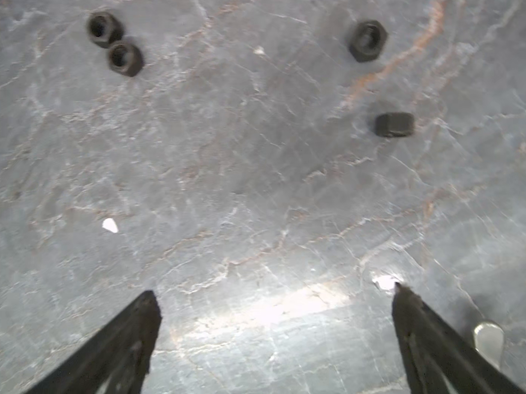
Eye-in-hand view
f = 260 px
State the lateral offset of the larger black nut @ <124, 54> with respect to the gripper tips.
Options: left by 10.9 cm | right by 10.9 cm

left by 10.9 cm

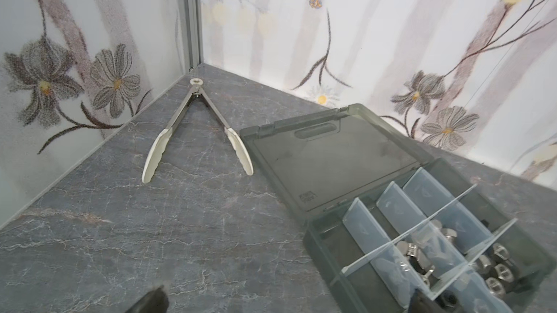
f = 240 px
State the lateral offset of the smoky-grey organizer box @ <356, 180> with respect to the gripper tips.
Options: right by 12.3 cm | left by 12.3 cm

right by 12.3 cm

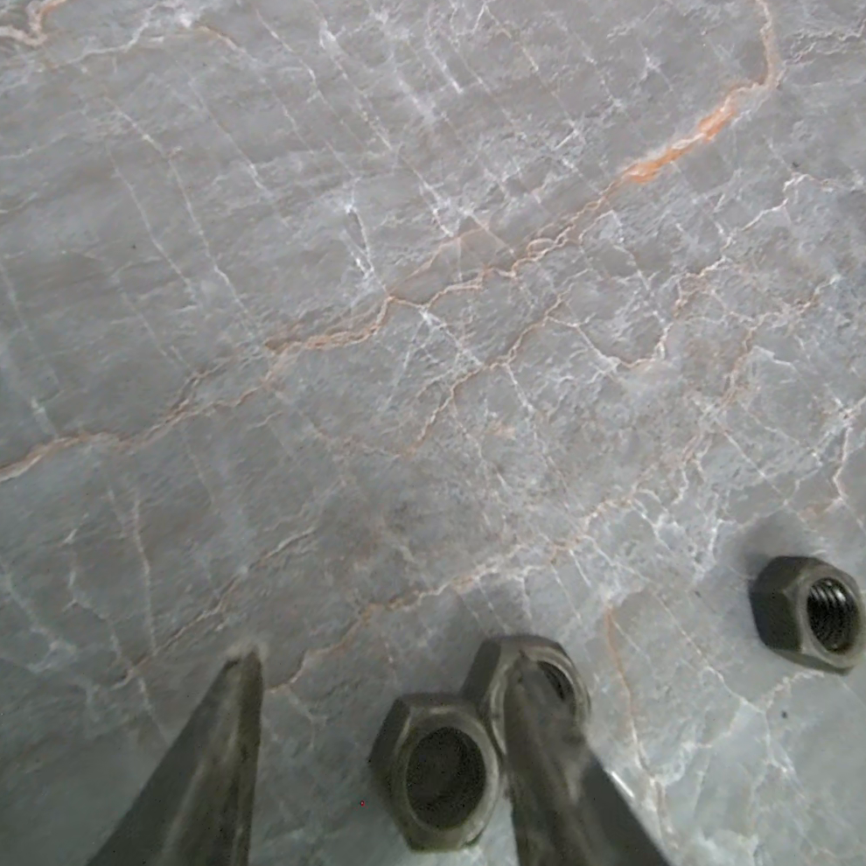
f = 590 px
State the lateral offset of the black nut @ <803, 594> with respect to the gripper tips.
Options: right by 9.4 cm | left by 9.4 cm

right by 9.4 cm

